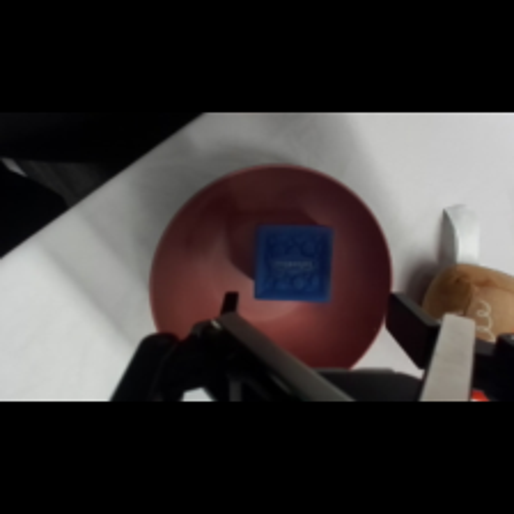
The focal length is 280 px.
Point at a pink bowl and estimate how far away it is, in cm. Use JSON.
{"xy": [205, 253], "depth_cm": 23.1}
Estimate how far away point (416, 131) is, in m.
0.245
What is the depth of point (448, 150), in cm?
25.3
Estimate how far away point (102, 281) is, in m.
0.232
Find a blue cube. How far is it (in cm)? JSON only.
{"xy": [292, 262], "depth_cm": 18.6}
